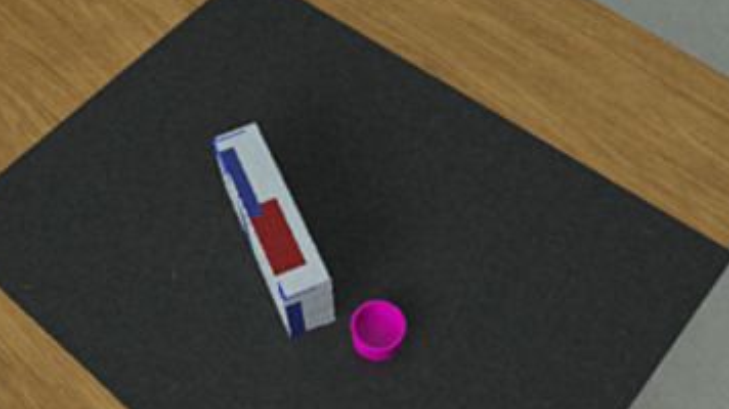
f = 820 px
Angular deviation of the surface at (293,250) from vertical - 90 degrees
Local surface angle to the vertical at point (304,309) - 0 degrees
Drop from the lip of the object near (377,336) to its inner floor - 0.02 m
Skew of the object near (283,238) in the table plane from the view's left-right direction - 66 degrees
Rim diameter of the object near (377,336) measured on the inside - 0.04 m
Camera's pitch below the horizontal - 59 degrees
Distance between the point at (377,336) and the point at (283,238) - 0.11 m
